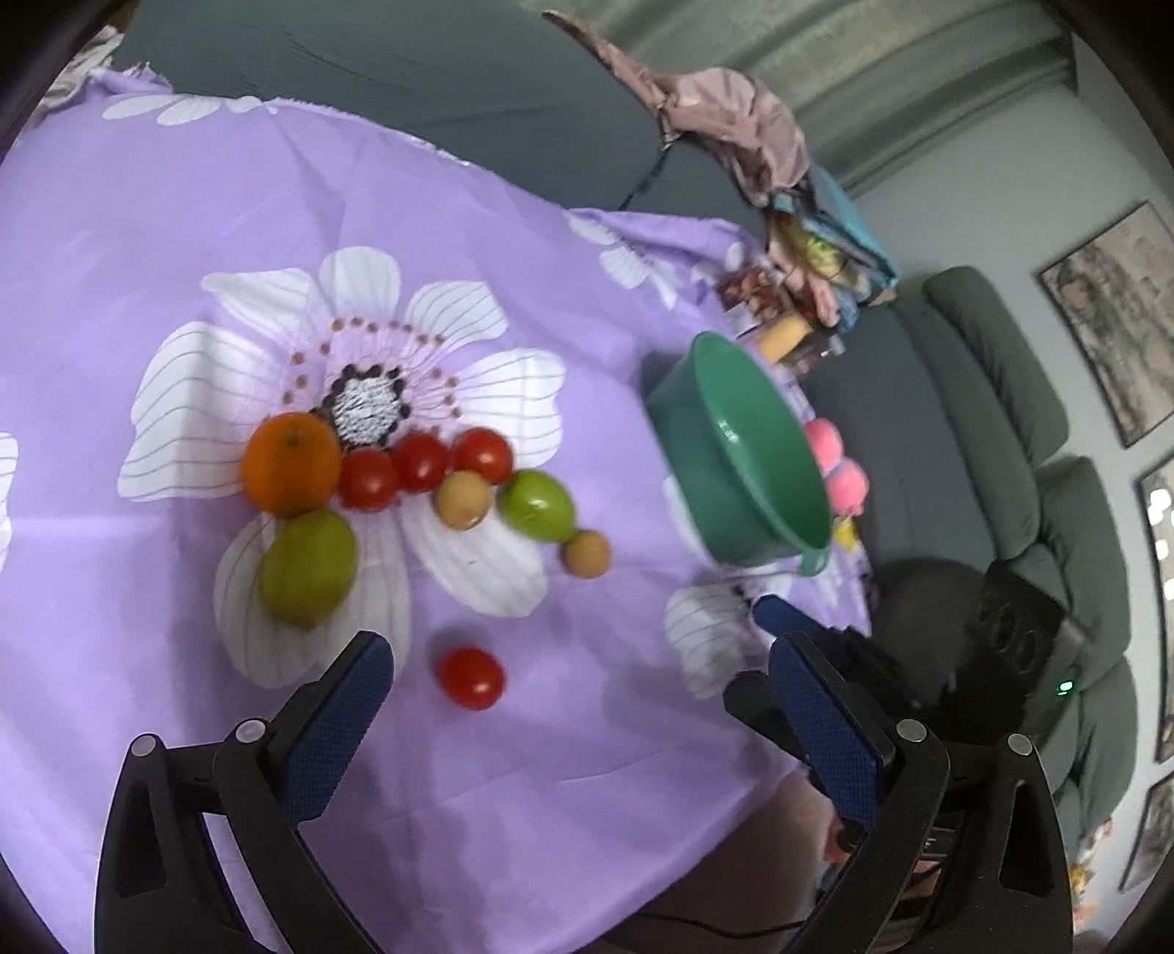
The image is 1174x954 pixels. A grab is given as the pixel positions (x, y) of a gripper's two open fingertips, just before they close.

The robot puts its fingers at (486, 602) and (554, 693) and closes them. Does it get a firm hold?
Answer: No

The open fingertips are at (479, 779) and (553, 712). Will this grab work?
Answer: No

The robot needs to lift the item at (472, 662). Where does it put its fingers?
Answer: [[427, 637], [506, 727]]

